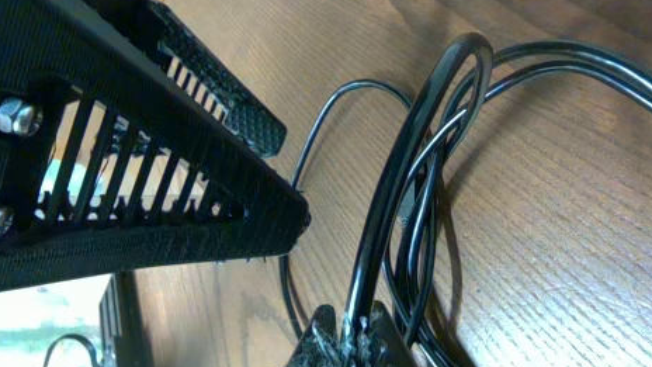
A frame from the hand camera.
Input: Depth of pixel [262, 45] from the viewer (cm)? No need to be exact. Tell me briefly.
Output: About 40 centimetres from the camera.
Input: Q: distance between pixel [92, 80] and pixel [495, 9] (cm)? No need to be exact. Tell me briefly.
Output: Roughly 19 centimetres.
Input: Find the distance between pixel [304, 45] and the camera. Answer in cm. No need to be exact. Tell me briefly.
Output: 34 centimetres from the camera.
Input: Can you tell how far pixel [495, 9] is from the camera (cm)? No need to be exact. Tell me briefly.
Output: Looks like 21 centimetres.
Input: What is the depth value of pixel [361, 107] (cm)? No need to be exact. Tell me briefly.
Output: I'd estimate 27 centimetres.
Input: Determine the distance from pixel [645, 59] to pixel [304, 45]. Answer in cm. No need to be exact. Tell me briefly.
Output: About 24 centimetres apart.
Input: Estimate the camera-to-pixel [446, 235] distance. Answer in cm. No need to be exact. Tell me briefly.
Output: It's roughly 20 centimetres from the lens.
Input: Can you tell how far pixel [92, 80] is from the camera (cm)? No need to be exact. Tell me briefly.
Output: About 8 centimetres from the camera.
